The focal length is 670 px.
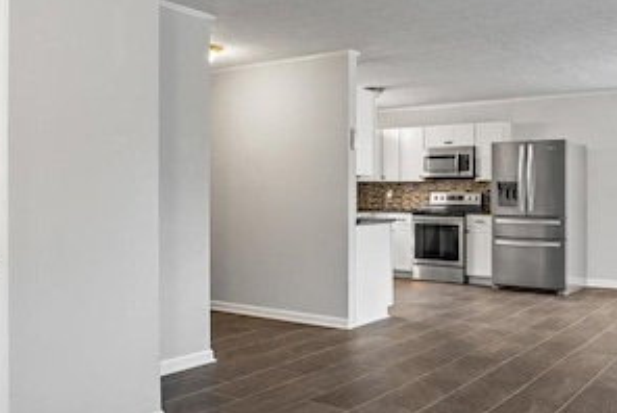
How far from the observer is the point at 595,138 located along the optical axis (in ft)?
26.5

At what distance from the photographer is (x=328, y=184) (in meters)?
5.76

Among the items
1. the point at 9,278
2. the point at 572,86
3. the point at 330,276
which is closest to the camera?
the point at 9,278

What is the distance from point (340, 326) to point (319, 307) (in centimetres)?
26

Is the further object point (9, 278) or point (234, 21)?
point (234, 21)

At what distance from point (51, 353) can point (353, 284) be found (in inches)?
125

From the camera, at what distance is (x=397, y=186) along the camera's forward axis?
9965mm

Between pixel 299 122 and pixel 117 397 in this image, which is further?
pixel 299 122

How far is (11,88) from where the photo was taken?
281 centimetres

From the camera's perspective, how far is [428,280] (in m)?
8.90

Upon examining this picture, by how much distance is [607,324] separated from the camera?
5.91 meters

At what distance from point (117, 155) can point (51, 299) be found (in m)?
0.72

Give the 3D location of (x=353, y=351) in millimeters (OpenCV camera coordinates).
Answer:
(340, 1070, 4978)

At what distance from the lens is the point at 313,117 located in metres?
5.87

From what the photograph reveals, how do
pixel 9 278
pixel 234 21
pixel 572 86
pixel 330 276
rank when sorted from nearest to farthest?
pixel 9 278 < pixel 234 21 < pixel 330 276 < pixel 572 86

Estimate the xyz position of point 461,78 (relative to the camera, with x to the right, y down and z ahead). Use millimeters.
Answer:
(1647, -1370, 7094)

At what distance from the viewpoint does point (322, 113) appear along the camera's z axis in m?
5.82

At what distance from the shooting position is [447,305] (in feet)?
22.9

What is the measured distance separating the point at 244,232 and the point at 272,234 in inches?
12.4

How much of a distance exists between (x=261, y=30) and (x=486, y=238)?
15.0ft

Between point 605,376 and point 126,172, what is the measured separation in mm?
3204

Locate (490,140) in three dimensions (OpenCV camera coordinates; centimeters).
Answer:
(237, -85, 859)

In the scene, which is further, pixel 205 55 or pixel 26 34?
pixel 205 55
